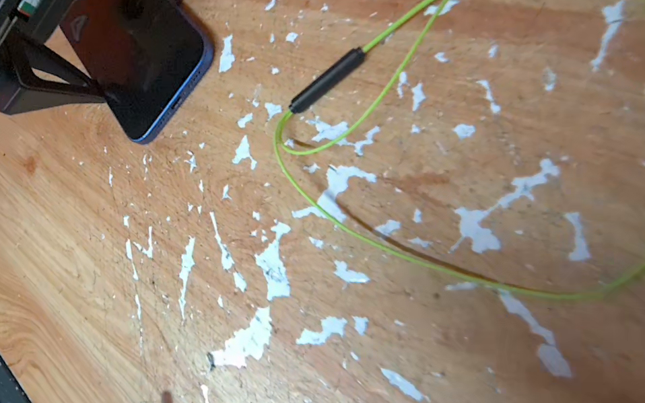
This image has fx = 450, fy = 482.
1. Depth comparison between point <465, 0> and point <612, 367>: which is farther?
Point <465, 0> is further.
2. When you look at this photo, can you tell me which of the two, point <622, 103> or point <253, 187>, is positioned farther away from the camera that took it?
I'd go with point <253, 187>.
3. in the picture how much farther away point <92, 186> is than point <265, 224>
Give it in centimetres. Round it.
Just about 5 cm.
